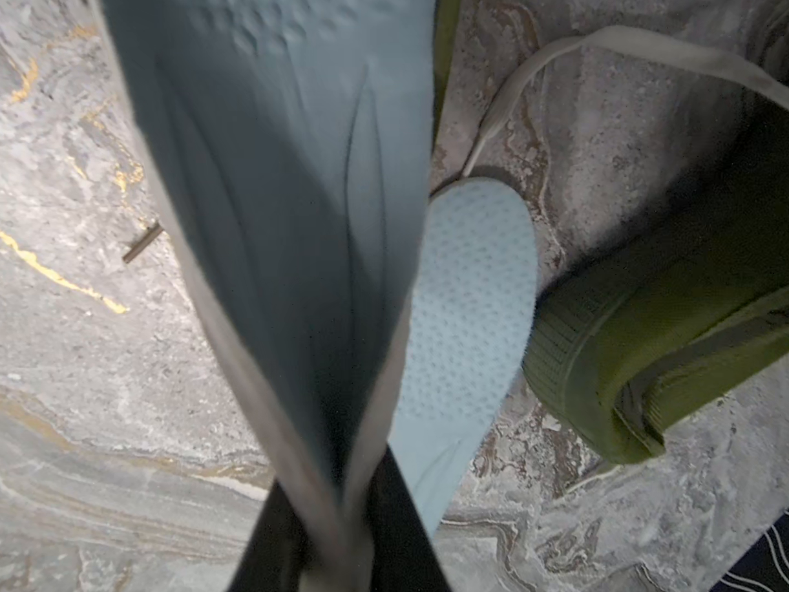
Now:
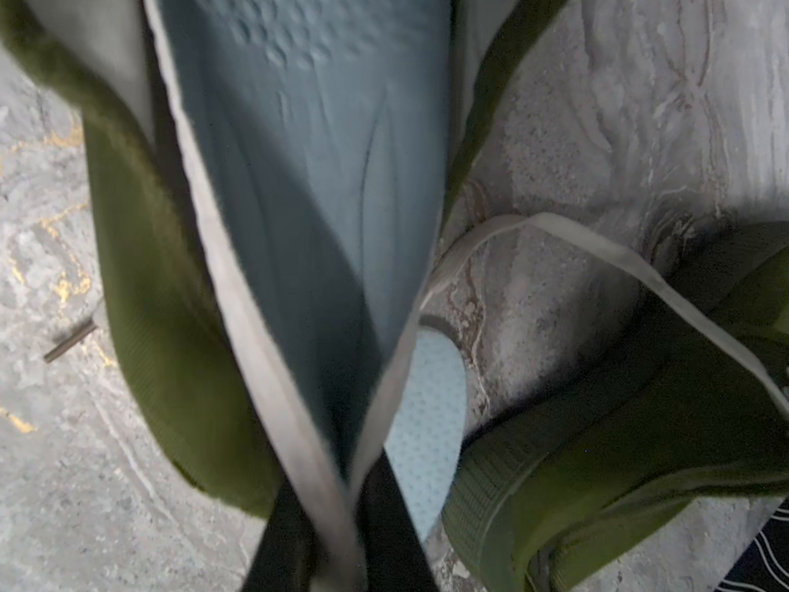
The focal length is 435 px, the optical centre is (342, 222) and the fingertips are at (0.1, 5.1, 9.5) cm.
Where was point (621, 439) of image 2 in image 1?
[722, 263]
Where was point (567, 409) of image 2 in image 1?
[650, 250]
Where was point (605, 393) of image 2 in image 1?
[700, 224]
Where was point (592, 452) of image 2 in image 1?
[684, 281]
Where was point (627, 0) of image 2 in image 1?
out of view
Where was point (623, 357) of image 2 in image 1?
[724, 184]
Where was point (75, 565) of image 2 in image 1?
[187, 423]
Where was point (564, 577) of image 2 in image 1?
[661, 415]
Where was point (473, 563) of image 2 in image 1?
[558, 406]
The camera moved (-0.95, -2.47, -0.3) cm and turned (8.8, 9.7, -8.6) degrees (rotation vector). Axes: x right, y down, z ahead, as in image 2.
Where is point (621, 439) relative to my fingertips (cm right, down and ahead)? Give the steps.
Same point in image 1: (722, 263)
Lens distortion: small, but non-square pixels can throw off triangulation
Depth: about 18.4 cm
Right of the camera: about 11.9 cm
Down from the camera: about 8.6 cm
From the fingertips = (right, down, depth) - fingertips = (11.9, 8.6, 18.4) - (0.1, 5.1, 9.5) = (11.8, 3.5, 8.9) cm
Between the fingers? no
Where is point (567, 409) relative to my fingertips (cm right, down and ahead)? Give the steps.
Same point in image 1: (650, 250)
Lens distortion: small, but non-square pixels can throw off triangulation
Depth: about 21.0 cm
Right of the camera: about 10.9 cm
Down from the camera: about 8.5 cm
From the fingertips = (right, down, depth) - fingertips = (10.9, 8.5, 21.0) - (0.1, 5.1, 9.5) = (10.8, 3.4, 11.5) cm
Between the fingers? no
